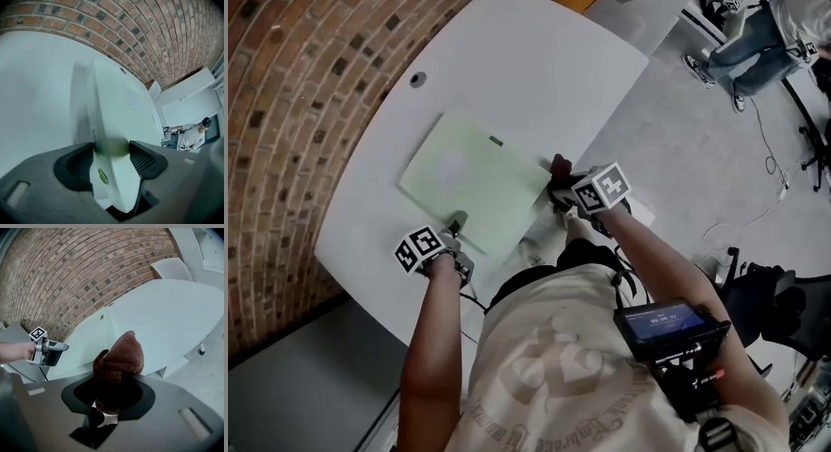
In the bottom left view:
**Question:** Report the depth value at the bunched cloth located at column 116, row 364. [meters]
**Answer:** 0.088

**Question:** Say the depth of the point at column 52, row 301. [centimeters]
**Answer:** 45.3

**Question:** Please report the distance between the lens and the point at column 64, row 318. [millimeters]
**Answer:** 596

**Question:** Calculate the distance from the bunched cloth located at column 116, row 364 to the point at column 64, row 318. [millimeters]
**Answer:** 769

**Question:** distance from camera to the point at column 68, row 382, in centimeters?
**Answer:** 6.0

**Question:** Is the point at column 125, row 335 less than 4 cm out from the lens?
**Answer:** no

